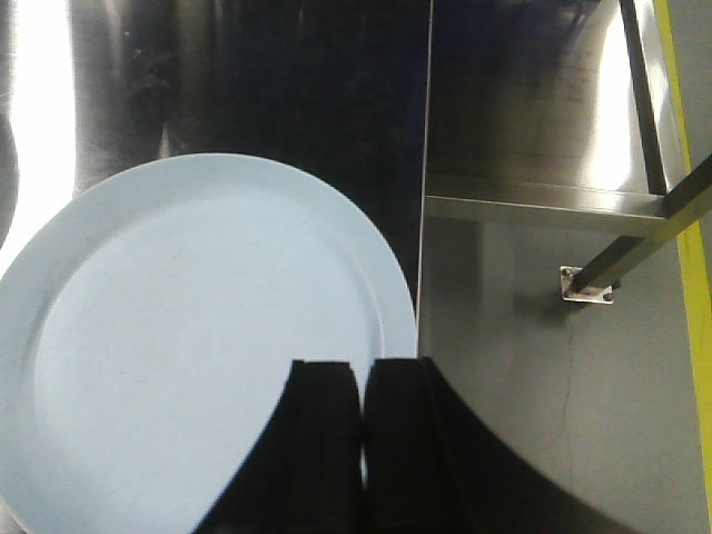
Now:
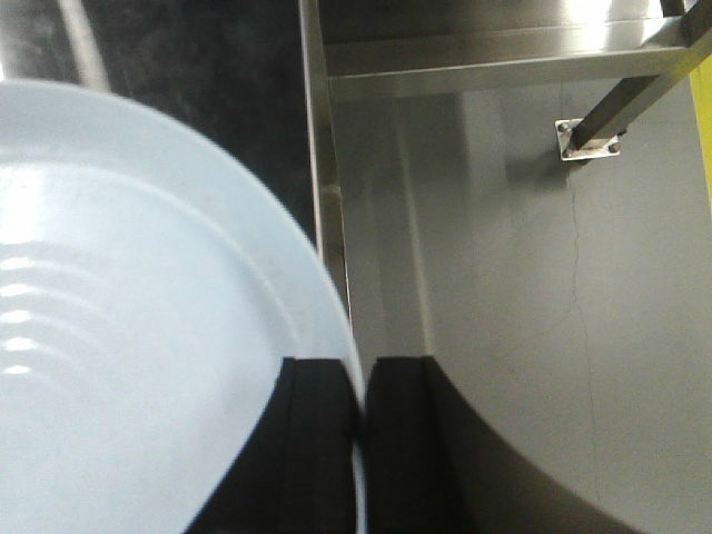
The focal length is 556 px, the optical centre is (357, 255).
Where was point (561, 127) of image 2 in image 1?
[564, 271]
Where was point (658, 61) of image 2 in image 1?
[645, 226]
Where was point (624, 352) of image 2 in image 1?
[605, 486]
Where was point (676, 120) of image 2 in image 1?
[667, 285]
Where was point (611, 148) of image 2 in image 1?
[605, 297]
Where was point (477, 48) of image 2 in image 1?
[503, 191]
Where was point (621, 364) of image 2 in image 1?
[601, 497]
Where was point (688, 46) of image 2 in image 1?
[667, 218]
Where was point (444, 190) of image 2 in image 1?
[457, 308]
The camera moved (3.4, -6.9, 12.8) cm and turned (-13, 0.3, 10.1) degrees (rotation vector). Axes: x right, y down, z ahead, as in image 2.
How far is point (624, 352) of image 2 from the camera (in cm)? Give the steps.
In image 1: (605, 486)
Lens distortion: small
Corrected for the turn = (605, 486) rotated by (13, -0.3, -10.1) degrees = (612, 306)
Shift in y = 306 − 352 = -46 px
Pixels from centre = 306 − 255 = 51 px
Depth = (focal length × move down − pixels from centre × move ahead) / shift = (556 × (-6.9) − 51 × 12.8) / (-46) = (-3836.4 − 652.8) / (-46) = -4489.2 / (-46) = 97.6 cm
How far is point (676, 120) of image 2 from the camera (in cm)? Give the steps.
In image 1: (667, 285)
Lens distortion: small
Corrected for the turn = (667, 285) rotated by (13, -0.3, -10.1) degrees = (660, 102)
Shift in y = 102 − 120 = -18 px
Pixels from centre = 102 − 255 = -153 px
Depth = (focal length × move down − pixels from centre × move ahead) / shift = (556 × (-6.9) − (-153) × 12.8) / (-18) = (-3836.4 − (-1958.4)) / (-18) = -1878 / (-18) = 104.3 cm
